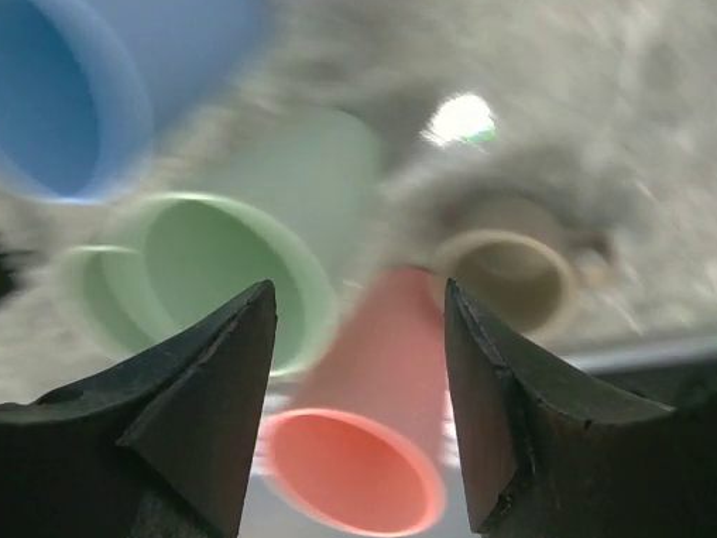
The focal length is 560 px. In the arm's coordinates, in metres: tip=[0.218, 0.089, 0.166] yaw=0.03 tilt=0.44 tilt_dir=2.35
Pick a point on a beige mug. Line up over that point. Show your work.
Beige mug: pixel (527, 266)
Where the gripper would land: (465, 104)
Gap right in the picture ~ 0.041 m
Gap up in the picture ~ -0.089 m
Picture right, in the arm's axes = (cos(yaw), sin(yaw)) = (cos(0.03), sin(0.03)) = (1.000, 0.030)
Picture up, in the arm's axes = (-sin(yaw), cos(yaw)) = (-0.030, 1.000)
Move = gap right * picture right + gap up * picture up = 0.041 * (1.000, 0.030) + (-0.089) * (-0.030, 1.000) = (0.044, -0.088) m
Target = tip + move = (0.218, 0.089) + (0.044, -0.088) = (0.262, 0.001) m
Distance to move = sqrt(0.044**2 + (-0.088)**2) = 0.098 m
Lined up to begin with (within 0.02 m)? 0.098 >= 0.02, so no
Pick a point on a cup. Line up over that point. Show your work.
Cup: pixel (354, 444)
Where the gripper would land: (465, 104)
Gap right in the picture ~ -0.031 m
Gap up in the picture ~ -0.161 m
Picture right, in the arm's axes = (cos(yaw), sin(yaw)) = (cos(0.03), sin(0.03)) = (1.000, 0.030)
Picture up, in the arm's axes = (-sin(yaw), cos(yaw)) = (-0.030, 1.000)
Move = gap right * picture right + gap up * picture up = -0.031 * (1.000, 0.030) + (-0.161) * (-0.030, 1.000) = (-0.026, -0.162) m
Target = tip + move = (0.218, 0.089) + (-0.026, -0.162) = (0.192, -0.073) m
Distance to move = sqrt((-0.026)**2 + (-0.162)**2) = 0.164 m
Lined up to begin with (within 0.02 m)? 0.164 >= 0.02, so no
